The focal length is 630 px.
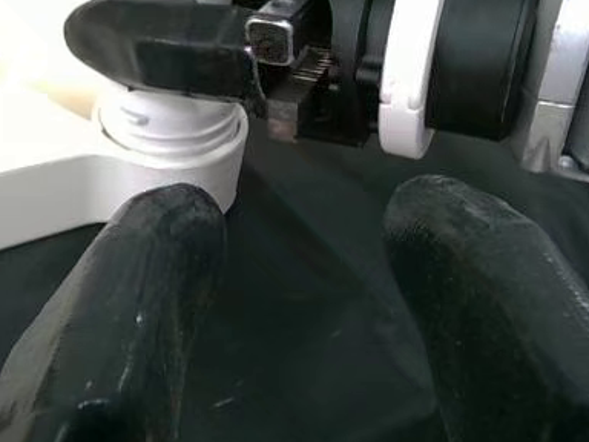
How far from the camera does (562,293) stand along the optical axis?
66 mm

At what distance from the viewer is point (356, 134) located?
0.514ft

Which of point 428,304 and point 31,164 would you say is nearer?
point 428,304

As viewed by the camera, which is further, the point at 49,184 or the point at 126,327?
the point at 49,184

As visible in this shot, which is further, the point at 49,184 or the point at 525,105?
the point at 49,184

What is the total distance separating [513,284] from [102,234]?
5.1 cm

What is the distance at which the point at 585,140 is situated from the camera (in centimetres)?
13.6

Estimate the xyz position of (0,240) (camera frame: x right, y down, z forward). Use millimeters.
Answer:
(-94, 6, 195)

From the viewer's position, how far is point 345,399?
188mm

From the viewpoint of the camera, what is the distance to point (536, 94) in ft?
0.441

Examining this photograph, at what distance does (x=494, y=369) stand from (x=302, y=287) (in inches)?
5.78

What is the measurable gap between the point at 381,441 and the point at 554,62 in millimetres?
112

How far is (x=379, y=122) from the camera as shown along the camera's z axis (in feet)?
0.485

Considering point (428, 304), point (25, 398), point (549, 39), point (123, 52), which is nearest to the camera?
point (25, 398)

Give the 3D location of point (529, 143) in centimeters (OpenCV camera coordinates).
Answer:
(5.2, -1.7, 14.1)

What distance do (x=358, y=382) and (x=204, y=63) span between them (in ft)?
0.344

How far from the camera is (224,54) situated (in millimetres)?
144

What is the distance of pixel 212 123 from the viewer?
0.638 ft

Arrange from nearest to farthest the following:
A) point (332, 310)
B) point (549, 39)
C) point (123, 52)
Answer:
point (549, 39), point (123, 52), point (332, 310)

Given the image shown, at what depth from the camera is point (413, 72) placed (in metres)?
0.138

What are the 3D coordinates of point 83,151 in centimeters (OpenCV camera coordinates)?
(-6.6, -2.2, 19.0)

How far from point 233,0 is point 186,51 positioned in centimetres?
4.6

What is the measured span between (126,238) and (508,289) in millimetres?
44
